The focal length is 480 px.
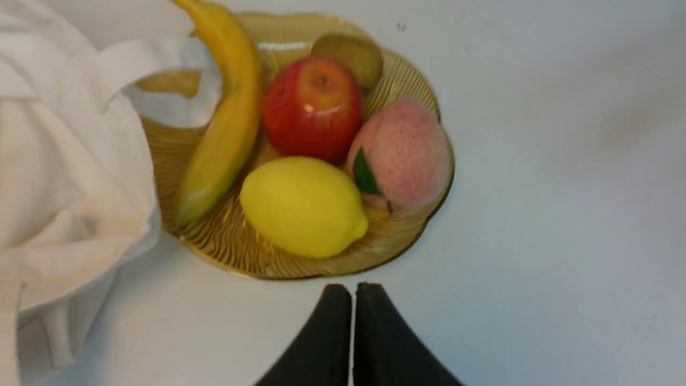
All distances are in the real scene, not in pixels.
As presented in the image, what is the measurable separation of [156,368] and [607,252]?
35.7cm

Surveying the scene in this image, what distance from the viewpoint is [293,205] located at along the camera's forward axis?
30.1cm

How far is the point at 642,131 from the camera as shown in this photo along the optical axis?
488mm

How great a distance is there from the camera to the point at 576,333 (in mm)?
365

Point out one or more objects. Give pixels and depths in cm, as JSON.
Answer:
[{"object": "peach", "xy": [407, 150], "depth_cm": 31.2}]

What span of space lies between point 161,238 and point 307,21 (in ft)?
0.75

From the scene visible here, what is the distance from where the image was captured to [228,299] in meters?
0.32

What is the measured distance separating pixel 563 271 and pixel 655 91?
0.875 feet

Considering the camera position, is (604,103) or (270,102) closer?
(270,102)

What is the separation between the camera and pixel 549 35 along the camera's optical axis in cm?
53.5

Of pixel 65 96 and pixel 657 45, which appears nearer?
pixel 65 96

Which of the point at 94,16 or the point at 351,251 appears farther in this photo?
the point at 94,16

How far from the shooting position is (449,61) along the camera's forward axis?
492 millimetres

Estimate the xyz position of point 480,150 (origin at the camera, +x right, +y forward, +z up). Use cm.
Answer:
(12.4, 44.4, 4.4)

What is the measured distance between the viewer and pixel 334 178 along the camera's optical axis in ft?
1.02

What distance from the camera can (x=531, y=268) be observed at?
0.39m

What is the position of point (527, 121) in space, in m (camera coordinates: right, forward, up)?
(0.176, 0.471, 0.075)

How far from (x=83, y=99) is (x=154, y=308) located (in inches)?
5.36
